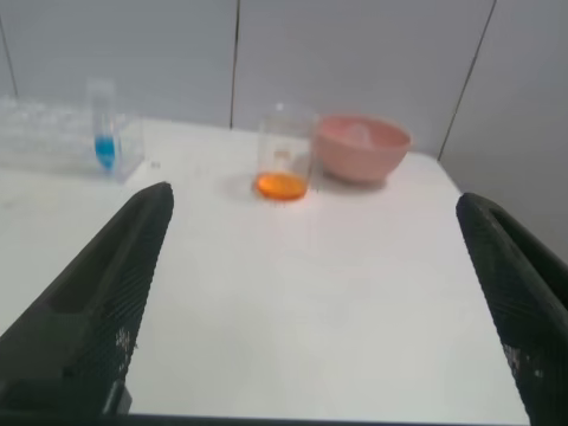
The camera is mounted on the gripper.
Which one is closer to the lens, the point at (361, 224) or the point at (365, 312), in this image?
(A) the point at (361, 224) (B) the point at (365, 312)
B
I'd like the distance from the camera to the point at (237, 297).
(A) 94.5 centimetres (B) 34.9 centimetres (C) 21.2 centimetres (D) 57.4 centimetres
B
In terms of distance from the camera, does the point at (391, 227) exceed the point at (533, 344)?
(A) Yes (B) No
A
what depth is the point at (553, 240) at
(A) 124.2 centimetres (B) 53.4 centimetres (C) 81.4 centimetres
C
